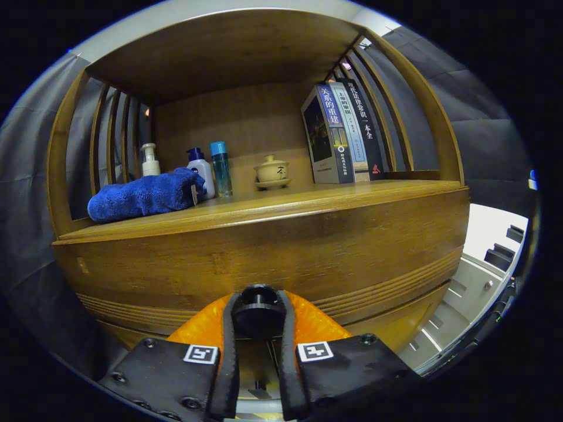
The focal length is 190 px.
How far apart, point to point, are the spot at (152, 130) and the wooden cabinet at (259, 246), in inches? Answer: They're about 23.2 inches apart.
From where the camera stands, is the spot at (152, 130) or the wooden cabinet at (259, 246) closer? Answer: The wooden cabinet at (259, 246), I think.
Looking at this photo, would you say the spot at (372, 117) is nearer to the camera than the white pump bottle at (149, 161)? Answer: yep
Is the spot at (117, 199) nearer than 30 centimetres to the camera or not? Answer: yep
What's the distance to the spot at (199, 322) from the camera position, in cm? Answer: The spot at (199, 322) sits about 8.8 centimetres away.
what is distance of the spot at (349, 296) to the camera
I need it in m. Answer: I'd say 0.151 metres.
